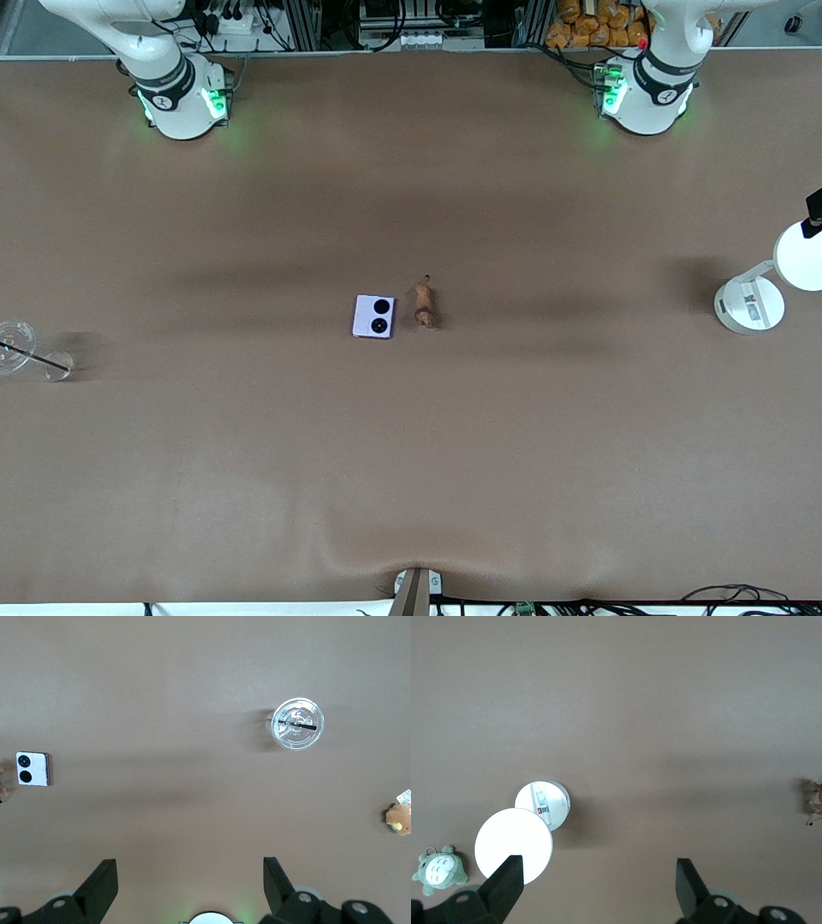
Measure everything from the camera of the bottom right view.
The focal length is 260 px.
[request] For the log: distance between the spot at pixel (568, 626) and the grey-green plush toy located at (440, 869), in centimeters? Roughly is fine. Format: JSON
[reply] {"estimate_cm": 60}
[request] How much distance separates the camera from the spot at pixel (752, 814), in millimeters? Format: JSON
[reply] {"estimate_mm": 622}
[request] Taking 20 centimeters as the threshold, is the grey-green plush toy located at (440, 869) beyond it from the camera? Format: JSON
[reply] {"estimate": true}
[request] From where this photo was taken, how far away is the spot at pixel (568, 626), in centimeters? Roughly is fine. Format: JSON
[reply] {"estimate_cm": 56}
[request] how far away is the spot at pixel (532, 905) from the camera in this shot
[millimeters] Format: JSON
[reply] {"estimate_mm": 643}
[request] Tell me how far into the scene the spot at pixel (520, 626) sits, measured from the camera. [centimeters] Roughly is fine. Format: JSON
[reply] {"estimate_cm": 56}
